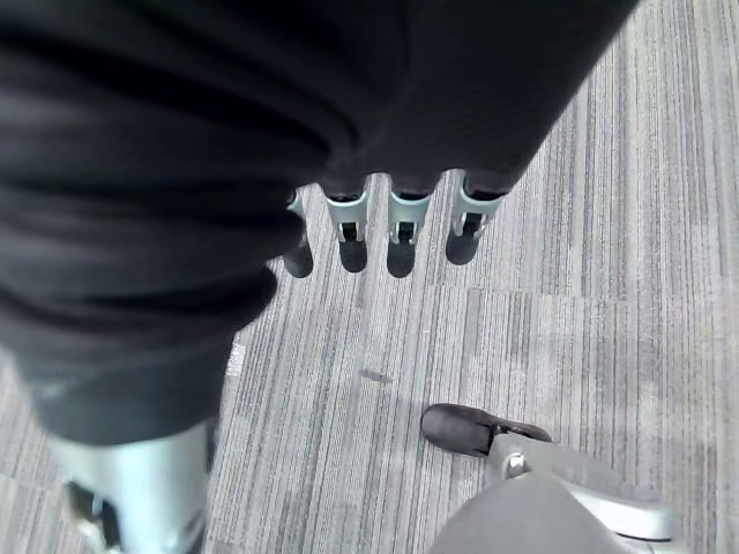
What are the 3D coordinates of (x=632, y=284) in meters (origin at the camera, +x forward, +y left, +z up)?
(0.557, -0.424, 0.016)

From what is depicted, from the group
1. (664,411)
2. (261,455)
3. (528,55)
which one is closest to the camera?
(528,55)

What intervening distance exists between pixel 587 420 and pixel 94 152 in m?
0.64

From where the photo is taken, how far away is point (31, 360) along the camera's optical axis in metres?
0.10

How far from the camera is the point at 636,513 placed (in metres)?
0.23

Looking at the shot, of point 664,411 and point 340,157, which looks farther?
point 664,411

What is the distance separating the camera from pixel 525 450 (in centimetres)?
34.4

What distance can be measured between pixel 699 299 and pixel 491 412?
34.1 centimetres

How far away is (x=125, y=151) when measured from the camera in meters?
0.07

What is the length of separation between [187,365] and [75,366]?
28mm

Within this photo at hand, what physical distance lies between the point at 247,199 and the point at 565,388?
597mm

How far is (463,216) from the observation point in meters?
0.17

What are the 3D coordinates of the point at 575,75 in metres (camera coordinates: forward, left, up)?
(0.072, -0.044, 0.043)

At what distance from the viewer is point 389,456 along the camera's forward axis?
0.58 meters

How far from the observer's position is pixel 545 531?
23.5 centimetres

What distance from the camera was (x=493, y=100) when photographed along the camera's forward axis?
71mm

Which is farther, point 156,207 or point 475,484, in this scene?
point 475,484

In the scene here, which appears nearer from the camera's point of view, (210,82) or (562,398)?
(210,82)

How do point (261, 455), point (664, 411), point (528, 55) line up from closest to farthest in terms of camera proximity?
1. point (528, 55)
2. point (664, 411)
3. point (261, 455)

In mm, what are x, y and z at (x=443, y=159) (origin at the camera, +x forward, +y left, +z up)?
(97, -24, 36)

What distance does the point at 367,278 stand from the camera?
636mm

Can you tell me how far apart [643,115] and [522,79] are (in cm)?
75.0

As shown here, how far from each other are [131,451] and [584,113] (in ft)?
2.56
